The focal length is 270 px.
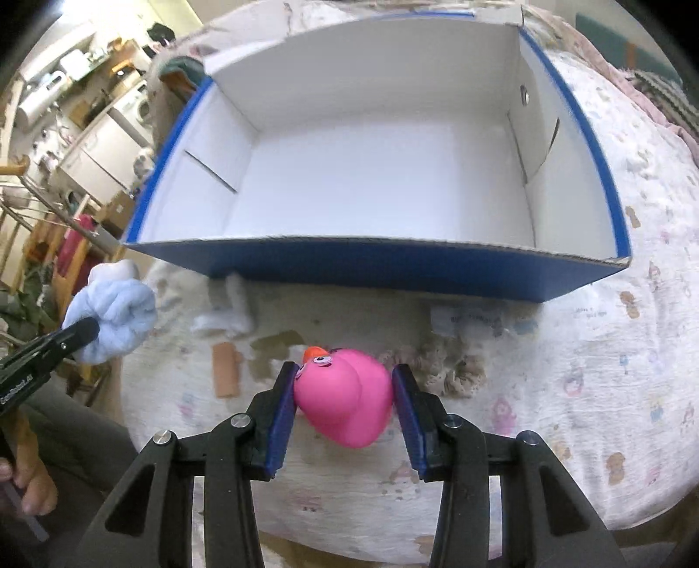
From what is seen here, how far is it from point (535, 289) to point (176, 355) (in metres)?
0.324

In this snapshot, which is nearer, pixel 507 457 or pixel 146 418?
pixel 507 457

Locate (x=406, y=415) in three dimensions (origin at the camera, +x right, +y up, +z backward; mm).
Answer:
(21, -39, -87)

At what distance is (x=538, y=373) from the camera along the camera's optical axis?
15.2 centimetres

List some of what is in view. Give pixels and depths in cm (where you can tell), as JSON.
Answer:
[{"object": "pink rubber duck", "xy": [345, 404], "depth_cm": 9.7}, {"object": "bed", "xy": [634, 350]}, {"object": "blue cardboard box", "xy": [371, 267]}, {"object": "folded printed cloth", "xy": [472, 321], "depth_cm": 17.5}, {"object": "orange-tan strip", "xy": [227, 369], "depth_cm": 21.9}]

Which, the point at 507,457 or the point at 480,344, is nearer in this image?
the point at 507,457

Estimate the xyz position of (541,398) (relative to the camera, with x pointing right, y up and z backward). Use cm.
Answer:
(13.6, -6.7, -14.4)

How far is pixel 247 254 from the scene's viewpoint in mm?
148

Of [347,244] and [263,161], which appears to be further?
[263,161]

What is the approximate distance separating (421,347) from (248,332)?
0.145m

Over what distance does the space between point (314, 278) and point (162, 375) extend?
0.676ft

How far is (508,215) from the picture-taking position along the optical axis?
0.629 feet

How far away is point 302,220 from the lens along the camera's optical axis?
0.250 meters

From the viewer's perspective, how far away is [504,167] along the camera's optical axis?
0.650ft

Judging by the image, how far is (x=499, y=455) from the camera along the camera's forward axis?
0.063 metres

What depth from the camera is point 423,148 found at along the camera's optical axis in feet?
0.741

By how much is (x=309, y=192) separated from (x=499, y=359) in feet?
0.747

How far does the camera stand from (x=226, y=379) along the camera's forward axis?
8.47 inches
